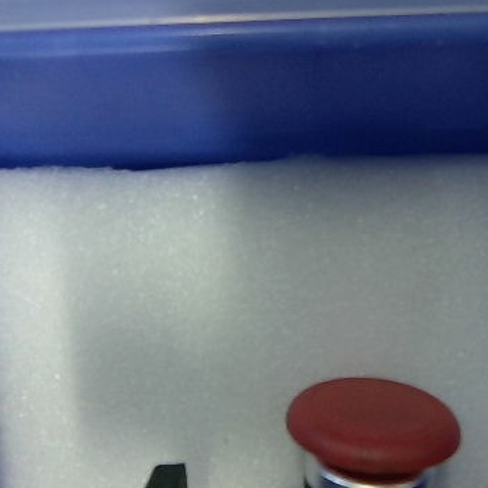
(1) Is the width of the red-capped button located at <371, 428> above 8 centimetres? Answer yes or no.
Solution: No
